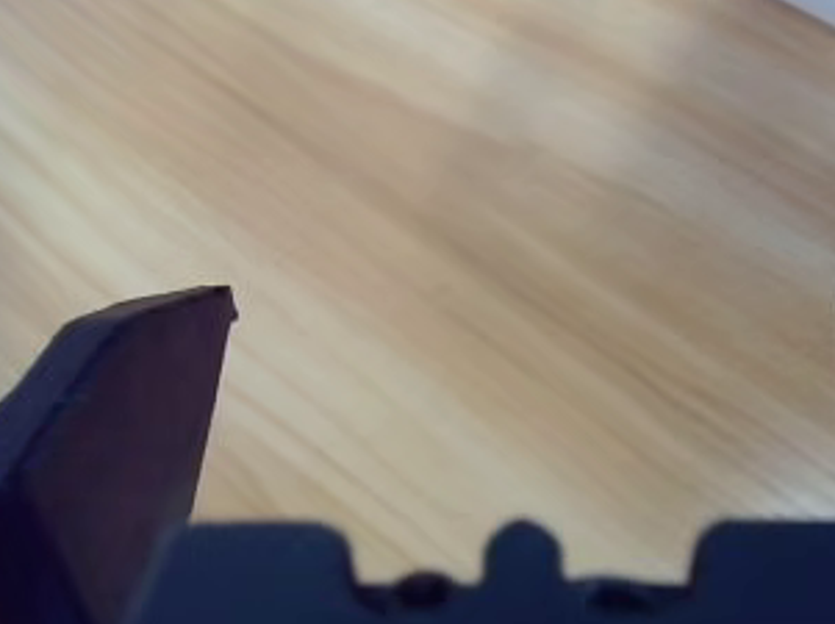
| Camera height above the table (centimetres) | 20.3 |
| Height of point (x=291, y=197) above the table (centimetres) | 0.0 |
